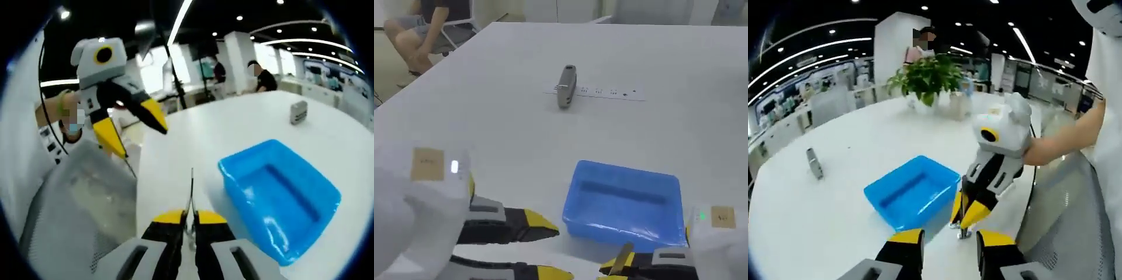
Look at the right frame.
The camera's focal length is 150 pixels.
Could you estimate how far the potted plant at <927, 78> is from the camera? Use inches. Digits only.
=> 23.8
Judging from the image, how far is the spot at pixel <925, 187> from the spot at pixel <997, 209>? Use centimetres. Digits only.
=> 17.2
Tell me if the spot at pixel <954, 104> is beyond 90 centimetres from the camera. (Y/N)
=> N
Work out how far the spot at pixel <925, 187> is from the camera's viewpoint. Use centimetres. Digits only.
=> 32.1
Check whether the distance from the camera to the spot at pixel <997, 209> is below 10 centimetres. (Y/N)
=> N
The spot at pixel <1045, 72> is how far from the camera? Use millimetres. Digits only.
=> 3749
